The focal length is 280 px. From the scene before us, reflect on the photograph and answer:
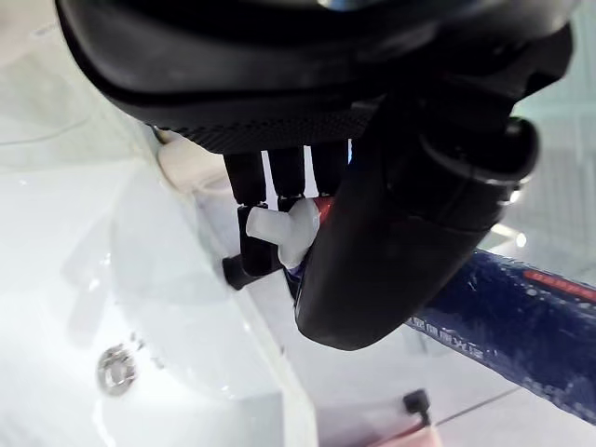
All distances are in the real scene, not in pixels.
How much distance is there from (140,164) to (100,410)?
0.988ft

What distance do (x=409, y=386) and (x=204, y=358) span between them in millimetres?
499

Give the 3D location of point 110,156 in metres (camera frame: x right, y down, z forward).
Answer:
(-0.216, -0.083, 0.302)

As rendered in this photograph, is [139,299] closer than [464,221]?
No

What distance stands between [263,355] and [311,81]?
1.718ft

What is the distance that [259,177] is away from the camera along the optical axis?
14.0cm

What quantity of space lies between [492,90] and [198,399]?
0.534 m

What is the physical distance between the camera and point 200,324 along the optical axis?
1.474ft

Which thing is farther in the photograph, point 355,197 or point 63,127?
point 63,127

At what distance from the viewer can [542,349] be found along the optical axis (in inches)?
2.68

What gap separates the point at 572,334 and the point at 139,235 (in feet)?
1.460

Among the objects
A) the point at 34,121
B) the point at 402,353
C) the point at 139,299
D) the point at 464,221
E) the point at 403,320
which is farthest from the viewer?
the point at 402,353

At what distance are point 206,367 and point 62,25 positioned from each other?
50.3 centimetres

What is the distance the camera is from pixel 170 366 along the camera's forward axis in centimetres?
44.0

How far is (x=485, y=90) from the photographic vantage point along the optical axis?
0.045 meters

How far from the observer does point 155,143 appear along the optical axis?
0.421 meters

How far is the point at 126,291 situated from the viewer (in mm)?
401

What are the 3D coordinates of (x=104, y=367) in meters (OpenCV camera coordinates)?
(-0.263, 0.169, 0.357)

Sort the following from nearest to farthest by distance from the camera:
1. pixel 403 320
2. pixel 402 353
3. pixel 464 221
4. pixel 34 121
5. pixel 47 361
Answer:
1. pixel 464 221
2. pixel 403 320
3. pixel 34 121
4. pixel 47 361
5. pixel 402 353

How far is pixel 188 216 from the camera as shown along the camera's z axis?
0.442m

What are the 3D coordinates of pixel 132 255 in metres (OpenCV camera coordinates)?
(-0.251, 0.030, 0.395)

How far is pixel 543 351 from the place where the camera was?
6.8cm

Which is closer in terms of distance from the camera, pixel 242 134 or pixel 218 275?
pixel 242 134
